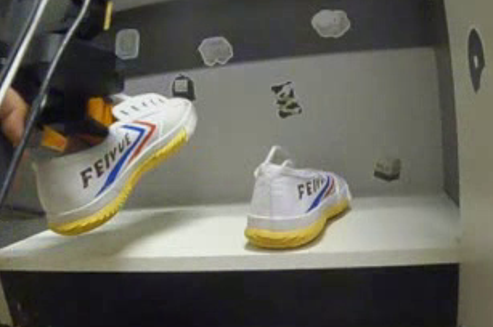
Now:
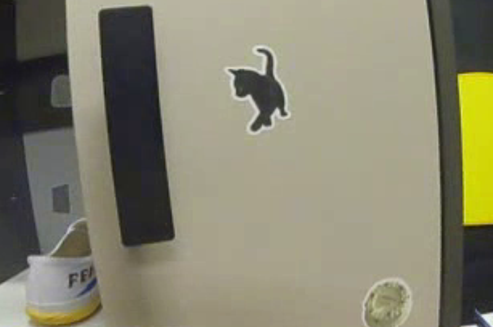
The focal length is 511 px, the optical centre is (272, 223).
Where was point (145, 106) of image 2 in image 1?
moved
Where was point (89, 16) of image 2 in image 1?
moved
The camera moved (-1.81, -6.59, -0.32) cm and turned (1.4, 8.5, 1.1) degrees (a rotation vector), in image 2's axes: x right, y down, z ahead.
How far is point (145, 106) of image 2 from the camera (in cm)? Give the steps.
In image 1: it moved, so can't triangulate
Estimated depth ≈ 27.9 cm
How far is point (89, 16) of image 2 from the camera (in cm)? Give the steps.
In image 1: it moved, so can't triangulate
Estimated depth ≈ 26.9 cm
